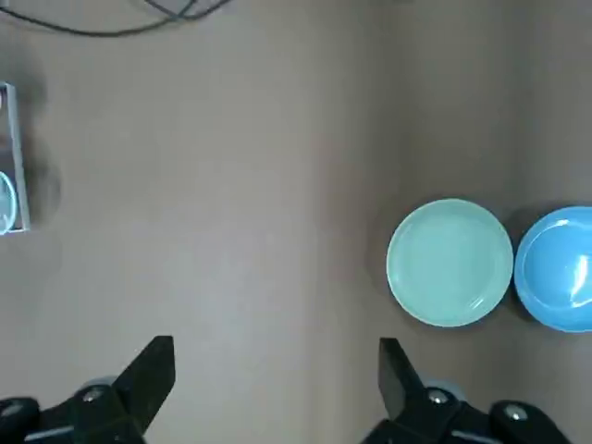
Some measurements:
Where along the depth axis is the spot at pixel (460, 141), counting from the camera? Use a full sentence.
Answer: The range from the camera to the spot at pixel (460, 141) is 57.3 centimetres.
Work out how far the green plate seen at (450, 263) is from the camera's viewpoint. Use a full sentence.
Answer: From the viewpoint of this photo, the green plate seen at (450, 263) is 57.4 centimetres away.
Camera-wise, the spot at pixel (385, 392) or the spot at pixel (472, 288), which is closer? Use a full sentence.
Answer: Of the spot at pixel (385, 392) and the spot at pixel (472, 288), the shallower in depth is the spot at pixel (385, 392).
